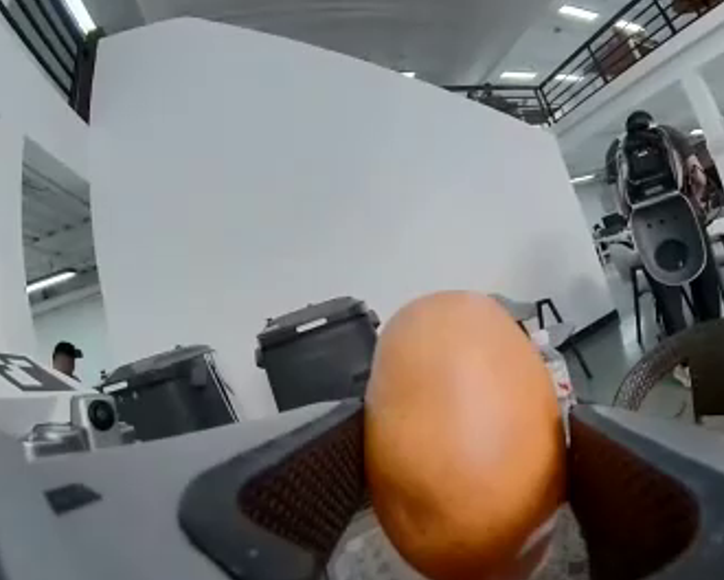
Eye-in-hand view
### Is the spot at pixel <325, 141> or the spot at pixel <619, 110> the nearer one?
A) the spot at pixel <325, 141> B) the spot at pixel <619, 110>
A)

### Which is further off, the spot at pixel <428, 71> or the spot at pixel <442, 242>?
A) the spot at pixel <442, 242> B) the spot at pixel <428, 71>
B)

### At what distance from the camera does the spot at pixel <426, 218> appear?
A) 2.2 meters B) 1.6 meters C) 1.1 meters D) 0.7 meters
A)

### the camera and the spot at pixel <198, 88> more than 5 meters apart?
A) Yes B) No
B)

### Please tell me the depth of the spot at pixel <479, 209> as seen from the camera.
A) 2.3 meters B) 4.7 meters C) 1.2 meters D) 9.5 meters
A)

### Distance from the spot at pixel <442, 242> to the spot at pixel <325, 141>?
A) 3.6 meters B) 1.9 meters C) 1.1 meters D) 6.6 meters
C)

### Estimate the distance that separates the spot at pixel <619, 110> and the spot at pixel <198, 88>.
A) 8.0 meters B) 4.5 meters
B)

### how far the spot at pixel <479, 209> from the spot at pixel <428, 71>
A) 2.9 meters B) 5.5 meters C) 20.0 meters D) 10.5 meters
B)

